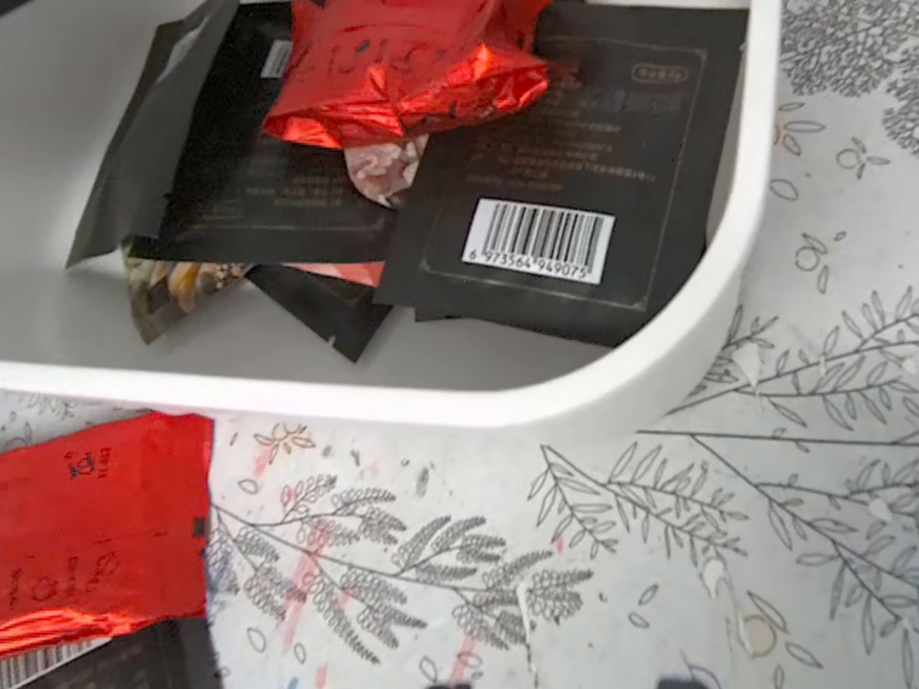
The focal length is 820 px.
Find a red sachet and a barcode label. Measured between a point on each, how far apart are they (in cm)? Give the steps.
Red sachet: pixel (34, 547), depth ≈ 20.3 cm
Barcode label: pixel (528, 239), depth ≈ 19.6 cm
Gap across the image ≈ 14.2 cm
Depth gap = 20.3 - 19.6 = 0.7 cm
Total distance = sqrt(gap across the image^2 + depth gap^2) = sqrt(14.2^2 + 0.7^2) = 14.2 cm
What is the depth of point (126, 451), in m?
0.22
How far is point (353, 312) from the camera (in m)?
0.23
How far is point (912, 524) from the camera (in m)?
0.17
